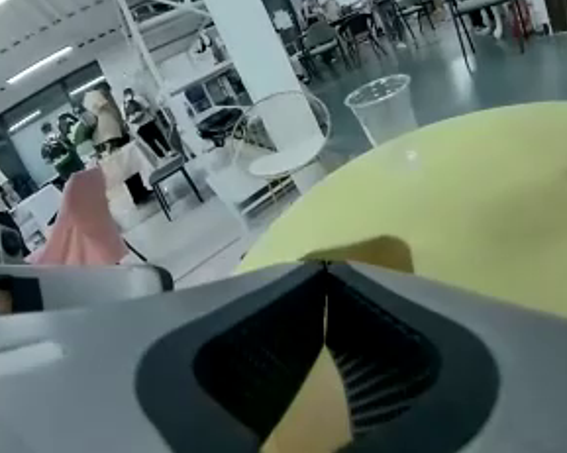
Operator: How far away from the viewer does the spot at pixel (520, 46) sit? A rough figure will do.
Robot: 138 cm
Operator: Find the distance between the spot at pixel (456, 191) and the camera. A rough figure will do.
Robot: 31 cm
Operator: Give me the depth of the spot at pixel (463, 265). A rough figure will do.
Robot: 25 cm
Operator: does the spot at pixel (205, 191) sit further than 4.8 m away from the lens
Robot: no
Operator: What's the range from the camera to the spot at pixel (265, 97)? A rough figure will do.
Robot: 158 cm
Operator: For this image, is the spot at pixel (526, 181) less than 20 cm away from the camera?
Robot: no
